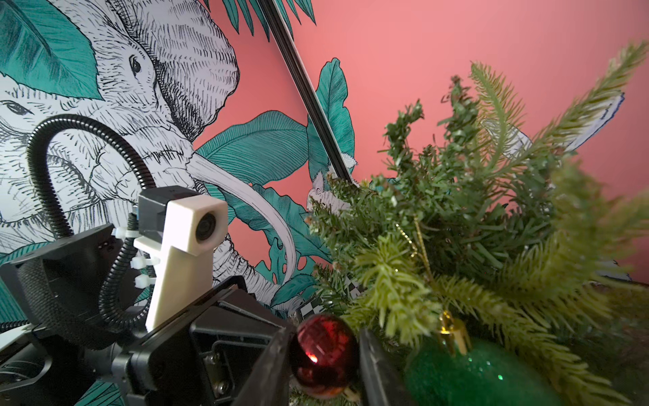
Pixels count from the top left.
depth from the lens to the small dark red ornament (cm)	8.0
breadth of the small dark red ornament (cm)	2.5
